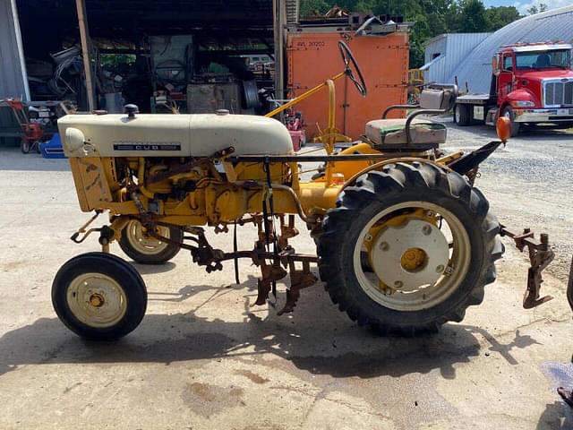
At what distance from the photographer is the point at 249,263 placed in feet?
15.9

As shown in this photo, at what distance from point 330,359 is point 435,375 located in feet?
2.13

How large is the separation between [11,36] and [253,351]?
42.0 feet

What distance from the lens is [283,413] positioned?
264cm

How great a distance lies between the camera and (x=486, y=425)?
8.33 feet

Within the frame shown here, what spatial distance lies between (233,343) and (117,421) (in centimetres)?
97

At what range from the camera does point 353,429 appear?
252 centimetres

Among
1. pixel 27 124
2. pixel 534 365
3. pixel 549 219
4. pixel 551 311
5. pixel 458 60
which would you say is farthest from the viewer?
pixel 458 60

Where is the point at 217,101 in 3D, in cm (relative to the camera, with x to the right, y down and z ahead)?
(-192, -314, 1356)

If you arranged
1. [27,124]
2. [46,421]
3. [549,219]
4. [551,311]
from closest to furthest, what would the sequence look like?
[46,421]
[551,311]
[549,219]
[27,124]

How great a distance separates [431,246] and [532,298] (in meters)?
0.80

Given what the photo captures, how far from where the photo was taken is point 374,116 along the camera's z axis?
41.1ft

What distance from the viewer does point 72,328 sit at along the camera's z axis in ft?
10.9

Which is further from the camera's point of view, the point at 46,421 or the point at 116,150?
the point at 116,150

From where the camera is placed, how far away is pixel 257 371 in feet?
9.93

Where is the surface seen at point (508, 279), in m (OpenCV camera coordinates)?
(1.98, 0.57, 4.36)

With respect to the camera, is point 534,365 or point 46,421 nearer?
point 46,421

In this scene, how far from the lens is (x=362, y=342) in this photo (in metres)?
3.36

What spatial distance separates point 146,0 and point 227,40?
5.67 m

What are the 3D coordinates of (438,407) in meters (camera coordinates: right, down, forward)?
(0.84, 1.06, 2.70)

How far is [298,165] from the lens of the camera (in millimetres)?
4230

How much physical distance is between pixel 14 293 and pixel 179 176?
1.91m

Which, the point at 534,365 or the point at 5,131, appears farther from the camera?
the point at 5,131
